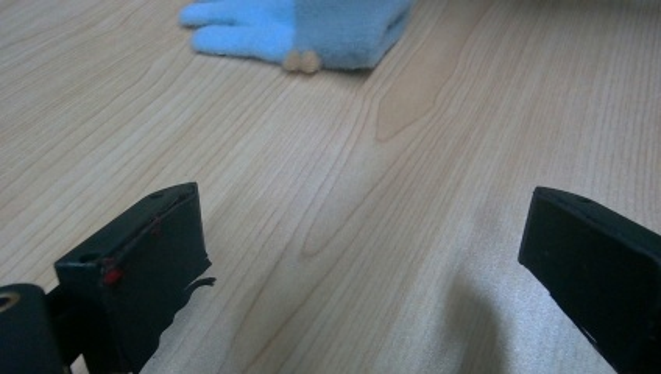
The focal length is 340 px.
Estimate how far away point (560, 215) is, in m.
0.076
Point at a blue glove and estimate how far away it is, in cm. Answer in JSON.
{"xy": [304, 35], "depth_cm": 16.8}
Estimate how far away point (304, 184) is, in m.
0.134
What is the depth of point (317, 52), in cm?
16.4
